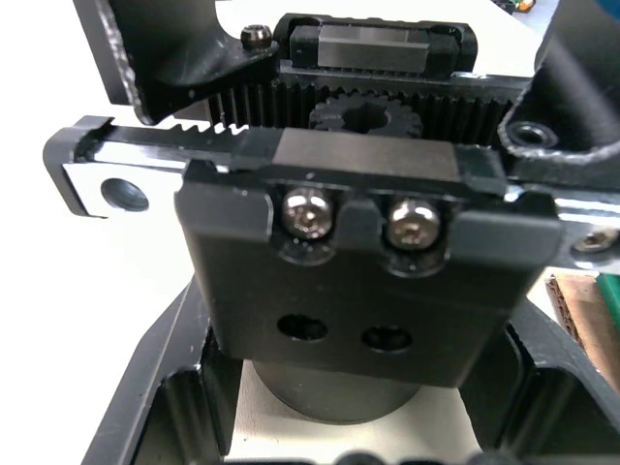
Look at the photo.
Say the depth of the point at (41, 383). I need it in centimetres. Answer: 8.7
Estimate the true distance between the point at (77, 376) and the point at (51, 307). I need it in centimetres. Answer: 2.4
I wonder if the point at (334, 25) is further away from the camera than the point at (21, 321). Answer: no
